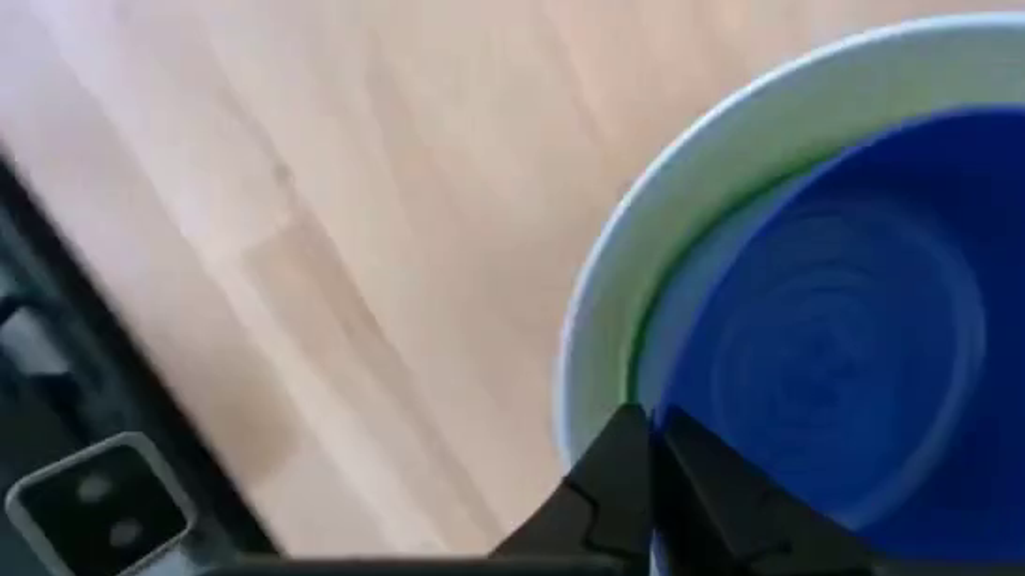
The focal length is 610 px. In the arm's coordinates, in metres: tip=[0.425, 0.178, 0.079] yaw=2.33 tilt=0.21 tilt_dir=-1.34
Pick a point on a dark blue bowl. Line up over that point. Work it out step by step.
Dark blue bowl: pixel (902, 334)
Where the gripper would land: (684, 325)
Offset right in the picture ≈ 0.057 m
Offset up in the picture ≈ 0.005 m
Picture right, in the arm's axes = (cos(yaw), sin(yaw)) = (cos(2.33), sin(2.33)) = (-0.688, 0.725)
Picture up, in the arm's axes = (-sin(yaw), cos(yaw)) = (-0.725, -0.688)
Move = offset right × picture right + offset up × picture up = 0.057 × (-0.688, 0.725) + 0.005 × (-0.725, -0.688) = (-0.043, 0.038) m
Goal = tip + move = (0.425, 0.178) + (-0.043, 0.038) = (0.382, 0.216) m
Distance to move = √((-0.043)² + 0.038²) = 0.057 m
Lined up to begin with (within 0.02 m)? 0.057 ≥ 0.02, so no
